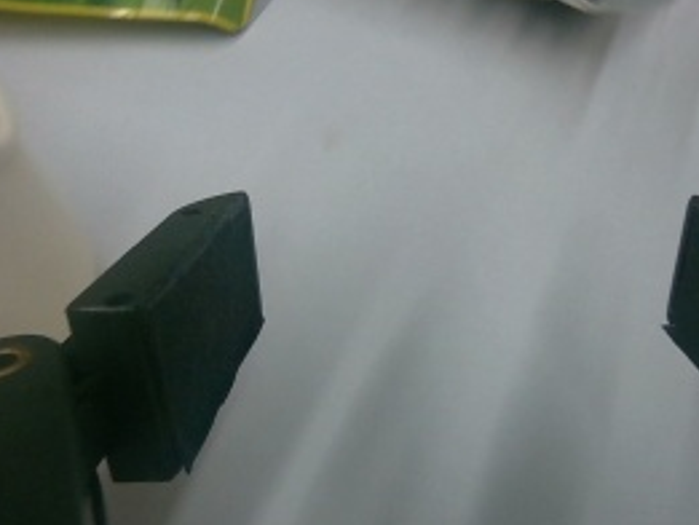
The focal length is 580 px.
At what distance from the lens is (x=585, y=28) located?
195 mm

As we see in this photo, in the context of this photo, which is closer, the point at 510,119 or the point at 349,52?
the point at 510,119

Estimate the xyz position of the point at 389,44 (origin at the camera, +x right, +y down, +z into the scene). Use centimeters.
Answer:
(1.4, -7.4, 19.6)

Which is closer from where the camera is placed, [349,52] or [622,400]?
[622,400]

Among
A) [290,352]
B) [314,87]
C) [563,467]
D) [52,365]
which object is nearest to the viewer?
[52,365]

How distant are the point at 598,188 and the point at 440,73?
2.56 inches

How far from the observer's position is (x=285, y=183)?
0.548 ft

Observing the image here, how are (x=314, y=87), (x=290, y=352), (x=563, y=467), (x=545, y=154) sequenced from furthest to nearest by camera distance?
1. (x=314, y=87)
2. (x=545, y=154)
3. (x=290, y=352)
4. (x=563, y=467)

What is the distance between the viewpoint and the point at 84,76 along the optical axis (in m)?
0.20

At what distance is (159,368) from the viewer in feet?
0.25

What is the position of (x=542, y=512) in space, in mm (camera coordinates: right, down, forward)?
(39, 51, 114)

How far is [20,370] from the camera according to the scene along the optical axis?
2.89 inches

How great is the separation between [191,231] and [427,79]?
11.7 cm

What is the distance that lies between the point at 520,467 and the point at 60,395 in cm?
8.9

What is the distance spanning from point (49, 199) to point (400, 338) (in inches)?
4.12

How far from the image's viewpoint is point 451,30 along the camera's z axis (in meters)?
0.20

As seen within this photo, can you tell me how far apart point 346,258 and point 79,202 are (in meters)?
0.08

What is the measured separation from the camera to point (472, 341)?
13.5 centimetres

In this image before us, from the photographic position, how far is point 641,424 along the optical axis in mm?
121

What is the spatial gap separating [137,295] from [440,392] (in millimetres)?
75

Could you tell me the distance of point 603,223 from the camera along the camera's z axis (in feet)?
0.49

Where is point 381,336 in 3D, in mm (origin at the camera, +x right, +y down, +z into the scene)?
(8, 17, 139)

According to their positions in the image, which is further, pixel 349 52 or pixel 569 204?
pixel 349 52
